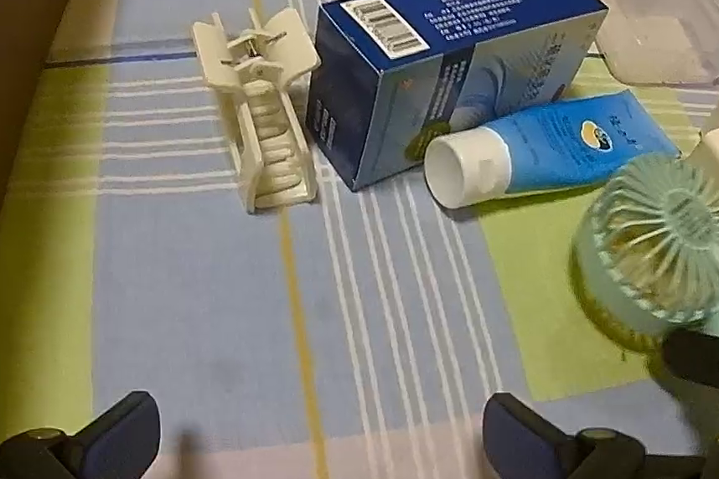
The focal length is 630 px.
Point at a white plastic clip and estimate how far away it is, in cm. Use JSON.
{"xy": [248, 71], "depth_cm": 21.3}
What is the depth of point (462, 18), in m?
0.209
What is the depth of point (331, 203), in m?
0.239
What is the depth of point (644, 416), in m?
0.208
